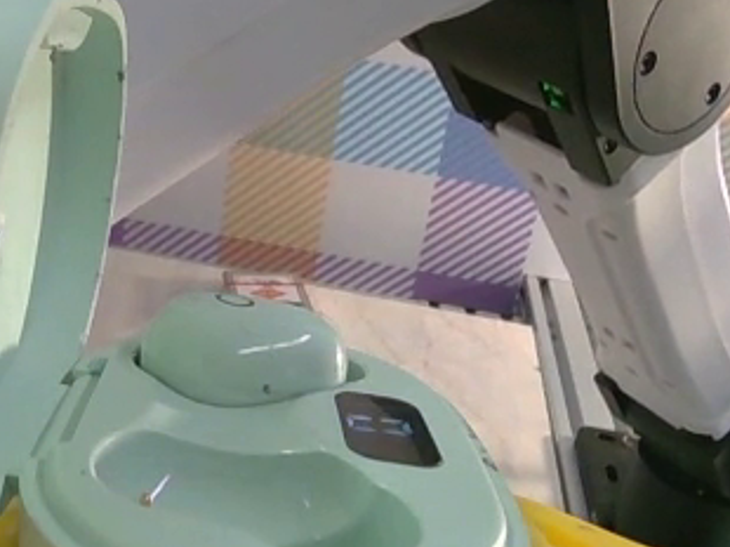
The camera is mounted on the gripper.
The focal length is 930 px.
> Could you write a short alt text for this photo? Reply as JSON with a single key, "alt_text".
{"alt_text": "An open mint-green case with a small dark display, beside a white and black robot arm, with a colorful checked pattern behind"}
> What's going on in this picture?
A mint-green case sits with its lid open and a rounded item inside, next to a white and black robot arm, with a marble-look surface and a multicolored checked pattern behind them.
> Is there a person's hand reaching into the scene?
No, no hand is visible.
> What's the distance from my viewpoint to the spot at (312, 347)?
Approximately 90mm
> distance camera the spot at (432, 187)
Approximately 782mm
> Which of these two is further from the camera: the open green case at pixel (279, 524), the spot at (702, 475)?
The spot at (702, 475)
